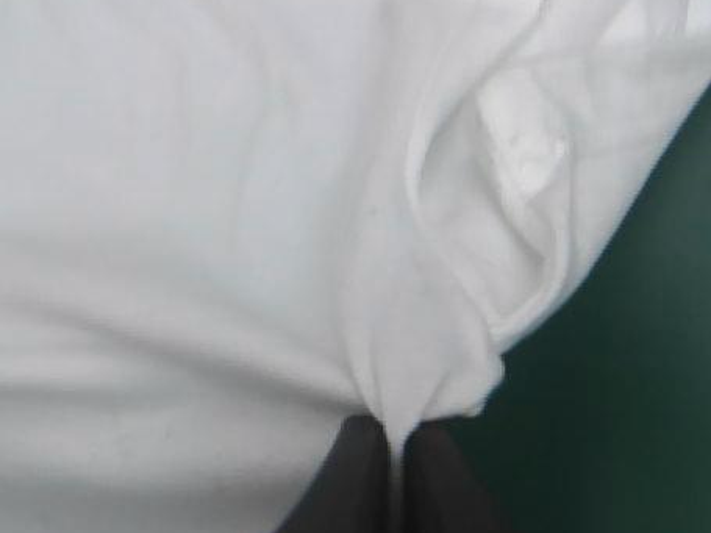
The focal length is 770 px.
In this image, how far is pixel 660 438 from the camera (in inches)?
9.33

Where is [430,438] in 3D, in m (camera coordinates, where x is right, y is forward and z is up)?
(0.011, 0.109, -0.024)

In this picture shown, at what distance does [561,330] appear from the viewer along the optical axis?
0.25m

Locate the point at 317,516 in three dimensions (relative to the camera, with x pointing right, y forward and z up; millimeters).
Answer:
(-4, 88, -28)

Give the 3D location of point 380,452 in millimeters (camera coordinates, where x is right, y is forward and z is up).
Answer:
(3, 104, -25)

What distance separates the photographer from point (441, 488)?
0.09 meters

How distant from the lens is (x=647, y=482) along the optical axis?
239 millimetres

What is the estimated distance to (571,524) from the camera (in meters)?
0.24

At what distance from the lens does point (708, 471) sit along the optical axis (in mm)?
233

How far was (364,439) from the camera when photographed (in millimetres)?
107

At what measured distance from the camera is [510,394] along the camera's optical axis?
25.1 cm

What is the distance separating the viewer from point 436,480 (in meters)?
0.10
